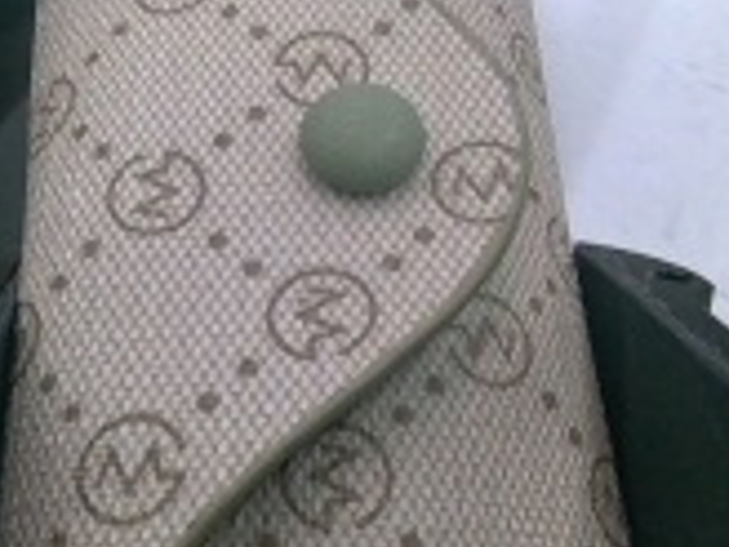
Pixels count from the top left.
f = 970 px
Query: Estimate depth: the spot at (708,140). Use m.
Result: 0.283m
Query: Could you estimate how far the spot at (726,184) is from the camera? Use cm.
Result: 27.4cm
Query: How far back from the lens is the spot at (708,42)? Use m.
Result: 0.305m
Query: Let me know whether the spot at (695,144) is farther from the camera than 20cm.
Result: Yes
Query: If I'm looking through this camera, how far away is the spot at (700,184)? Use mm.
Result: 273mm
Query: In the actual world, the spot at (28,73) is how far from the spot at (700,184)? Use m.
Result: 0.191m
